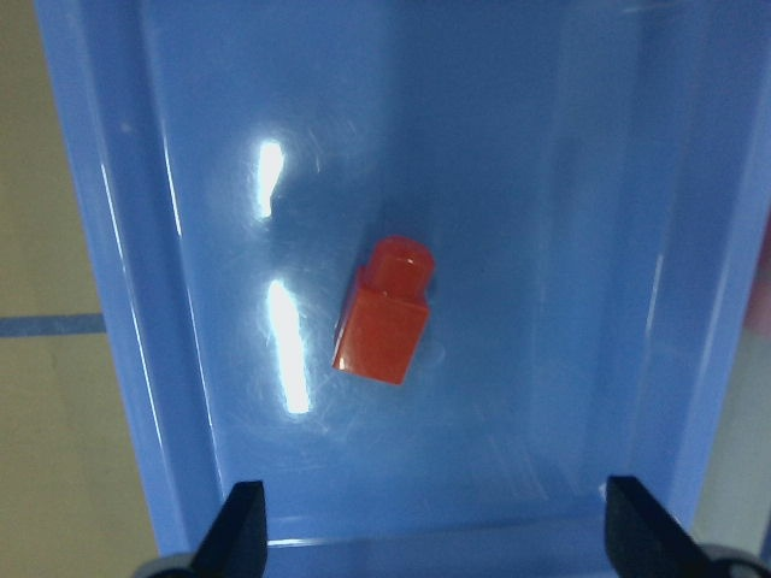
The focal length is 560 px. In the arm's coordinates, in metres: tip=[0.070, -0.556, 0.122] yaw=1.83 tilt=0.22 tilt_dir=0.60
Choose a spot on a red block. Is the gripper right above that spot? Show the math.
Red block: pixel (387, 310)
Spot straight below the gripper: (407, 379)
Offset right in the image ≈ -0.008 m
Offset up in the image ≈ 0.030 m
Image right, in the arm's axes = (cos(yaw), sin(yaw)) = (cos(1.83), sin(1.83)) = (-0.256, 0.967)
Image up, in the arm's axes = (-sin(yaw), cos(yaw)) = (-0.967, -0.256)
Move = offset right · image right + offset up · image up = -0.008 · (-0.256, 0.967) + 0.030 · (-0.967, -0.256) = (-0.027, -0.015) m
Goal = tip + move = (0.070, -0.556) + (-0.027, -0.015) = (0.043, -0.571) m
Distance to move = √((-0.027)² + (-0.015)²) = 0.031 m
Lined up (within 0.02 m)? 0.031 ≥ 0.02, so no
